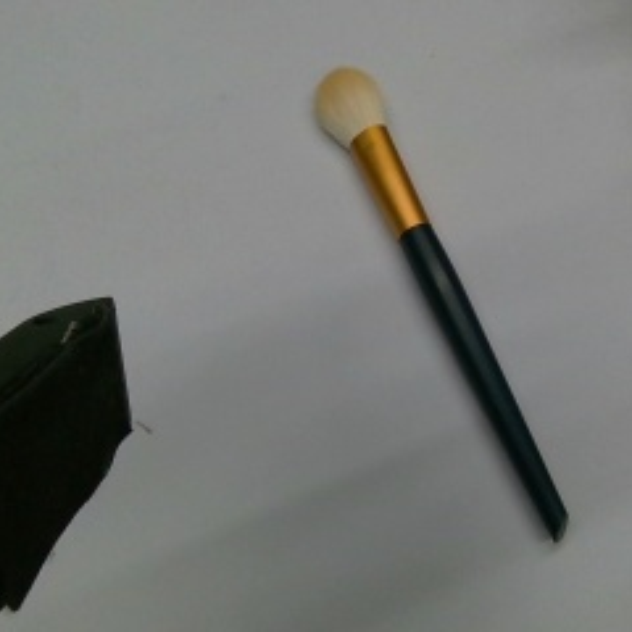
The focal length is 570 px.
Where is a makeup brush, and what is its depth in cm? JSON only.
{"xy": [348, 98], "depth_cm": 21.3}
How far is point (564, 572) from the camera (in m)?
0.156
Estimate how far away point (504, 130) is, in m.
0.227
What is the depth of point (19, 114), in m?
0.231
